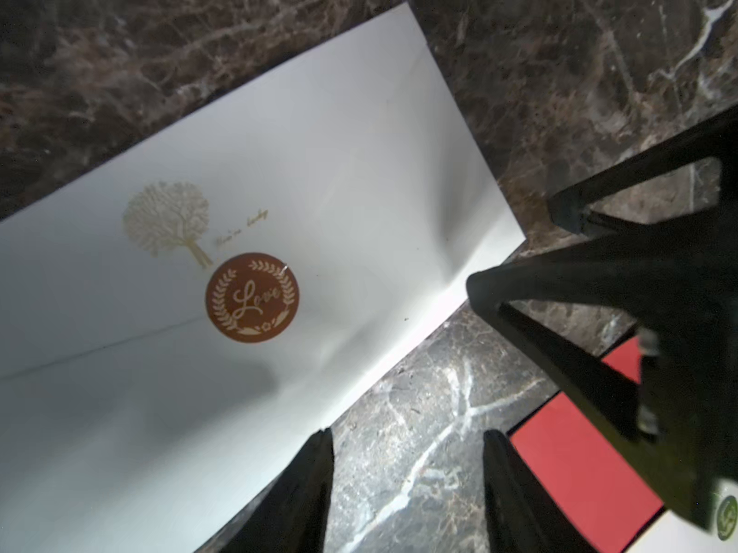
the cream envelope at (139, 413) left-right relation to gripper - Left.
